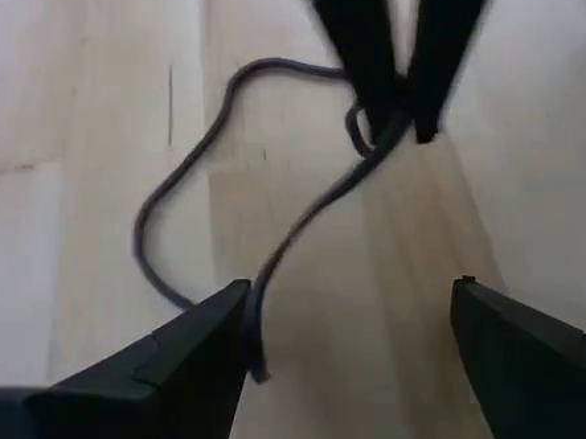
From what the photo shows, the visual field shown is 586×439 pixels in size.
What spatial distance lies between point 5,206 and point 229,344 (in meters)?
0.102

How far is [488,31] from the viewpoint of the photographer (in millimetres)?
148

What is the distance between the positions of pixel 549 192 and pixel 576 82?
44 mm

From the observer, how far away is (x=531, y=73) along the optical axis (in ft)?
0.460

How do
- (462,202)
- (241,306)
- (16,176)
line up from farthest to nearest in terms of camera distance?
(16,176) → (462,202) → (241,306)

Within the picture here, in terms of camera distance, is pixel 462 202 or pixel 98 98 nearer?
pixel 462 202

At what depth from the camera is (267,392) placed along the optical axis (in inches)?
4.37

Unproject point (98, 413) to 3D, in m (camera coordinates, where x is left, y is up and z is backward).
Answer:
(0.020, -0.020, -0.045)

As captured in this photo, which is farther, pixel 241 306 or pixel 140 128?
pixel 140 128

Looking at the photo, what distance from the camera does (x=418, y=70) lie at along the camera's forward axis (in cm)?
7.2

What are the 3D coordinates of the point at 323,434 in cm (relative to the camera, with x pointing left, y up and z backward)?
(-0.8, -5.4, -10.6)

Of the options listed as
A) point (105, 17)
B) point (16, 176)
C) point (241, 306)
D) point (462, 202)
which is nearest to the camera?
point (241, 306)

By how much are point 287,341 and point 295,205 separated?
0.040 metres

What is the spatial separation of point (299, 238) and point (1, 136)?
112 mm

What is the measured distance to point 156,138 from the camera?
0.146 meters

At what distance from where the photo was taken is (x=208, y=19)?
0.542ft

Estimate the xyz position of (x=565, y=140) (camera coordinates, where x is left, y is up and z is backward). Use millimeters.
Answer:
(-85, 25, -129)

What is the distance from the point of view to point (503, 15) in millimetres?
151

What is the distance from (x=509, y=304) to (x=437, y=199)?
0.047 meters

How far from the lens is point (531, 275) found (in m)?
0.115

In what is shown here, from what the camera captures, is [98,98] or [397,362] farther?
[98,98]

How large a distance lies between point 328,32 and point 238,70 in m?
0.089

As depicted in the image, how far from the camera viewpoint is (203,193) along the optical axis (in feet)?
0.445
